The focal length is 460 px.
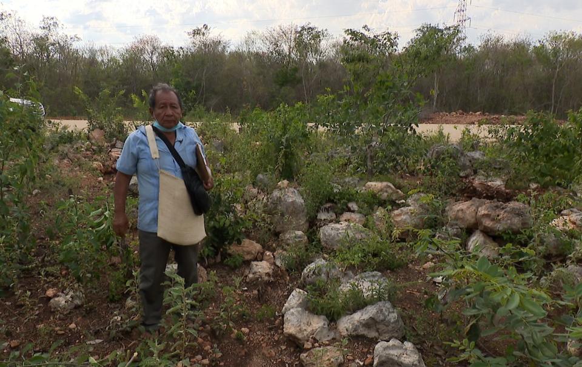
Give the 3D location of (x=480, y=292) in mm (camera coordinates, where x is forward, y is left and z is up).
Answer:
(2006, -829, -477)

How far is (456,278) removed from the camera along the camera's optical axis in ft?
6.72

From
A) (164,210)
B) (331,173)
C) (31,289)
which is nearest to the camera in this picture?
(164,210)

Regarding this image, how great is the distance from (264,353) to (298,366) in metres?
0.24

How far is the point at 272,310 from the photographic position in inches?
121

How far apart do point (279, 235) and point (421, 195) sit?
1476 mm

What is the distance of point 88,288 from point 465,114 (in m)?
17.5

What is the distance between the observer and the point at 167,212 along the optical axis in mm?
2578

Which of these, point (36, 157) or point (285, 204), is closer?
point (36, 157)

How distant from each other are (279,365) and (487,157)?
4.14 m

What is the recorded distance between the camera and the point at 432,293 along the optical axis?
3.13m

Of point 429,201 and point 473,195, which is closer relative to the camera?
point 429,201

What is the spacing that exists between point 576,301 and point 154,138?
2529mm

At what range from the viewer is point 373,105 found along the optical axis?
5.64 metres

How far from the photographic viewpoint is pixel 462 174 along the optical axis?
5336mm

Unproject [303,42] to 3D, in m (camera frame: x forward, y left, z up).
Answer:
(21.45, -0.58, 6.58)

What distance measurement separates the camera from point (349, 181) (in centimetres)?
509

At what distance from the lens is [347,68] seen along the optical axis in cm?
599

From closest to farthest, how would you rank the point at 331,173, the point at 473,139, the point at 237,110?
the point at 331,173 < the point at 473,139 < the point at 237,110

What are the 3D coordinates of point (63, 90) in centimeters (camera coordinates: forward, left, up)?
(1816, 899, 367)

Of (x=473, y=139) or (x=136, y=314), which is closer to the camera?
(x=136, y=314)

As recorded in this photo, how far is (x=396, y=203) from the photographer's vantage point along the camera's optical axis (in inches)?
183

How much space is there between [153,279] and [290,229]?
1.63m
